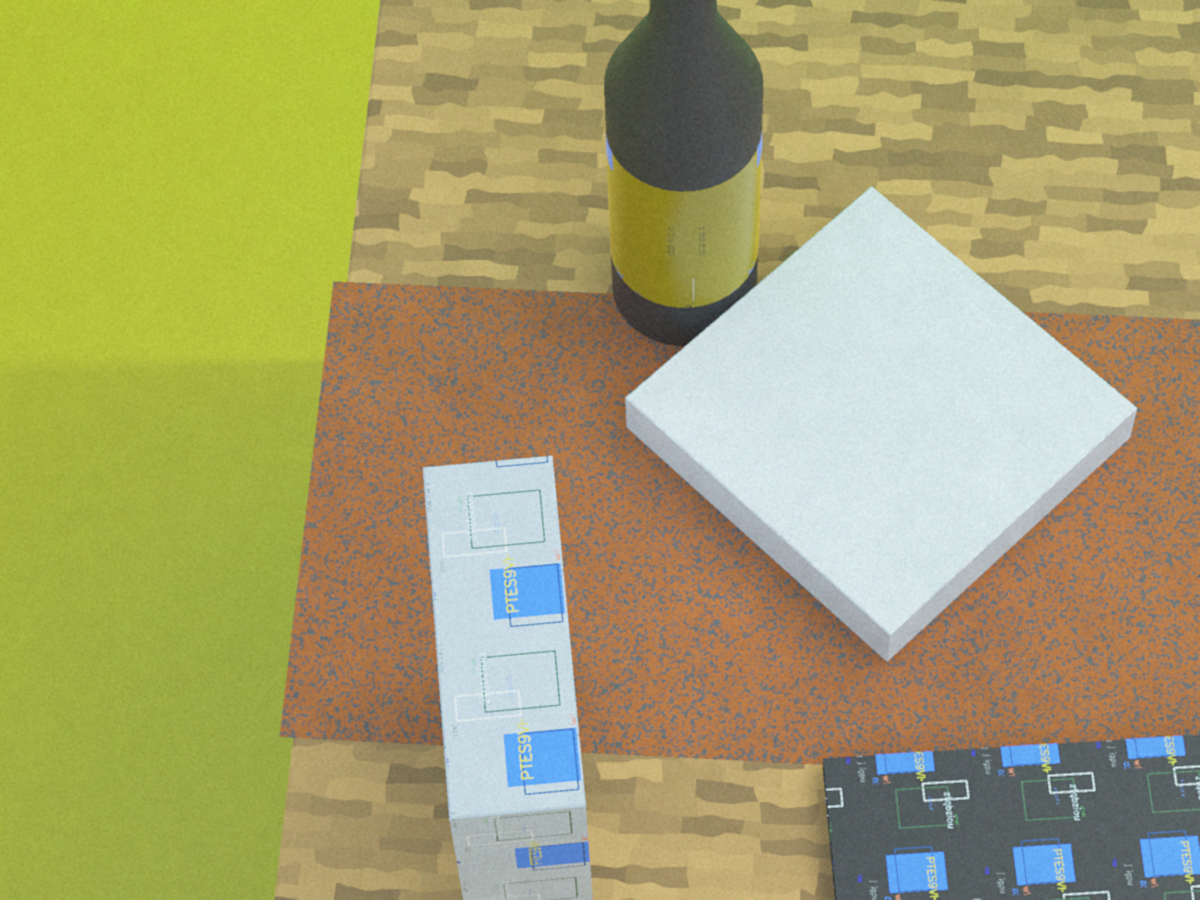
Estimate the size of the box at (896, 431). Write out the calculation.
Actual size ≈ 18.8 cm
Endpoints: (745, 295), (1017, 540)
Size in the image = sqrt((1017 - 745)^2 + (540 - 295)^2) = 366 px
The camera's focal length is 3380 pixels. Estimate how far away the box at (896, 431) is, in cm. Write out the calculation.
Depth = focal length * actual size / size in the image = 3380 * 18.8 / 366 = 173.6 cm
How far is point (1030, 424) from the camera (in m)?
1.69
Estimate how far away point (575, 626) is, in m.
1.68
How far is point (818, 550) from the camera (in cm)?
166.0
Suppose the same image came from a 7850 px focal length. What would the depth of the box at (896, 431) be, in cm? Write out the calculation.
Depth = focal length * actual size / size in the image = 7850 * 18.8 / 366 = 403.2 cm
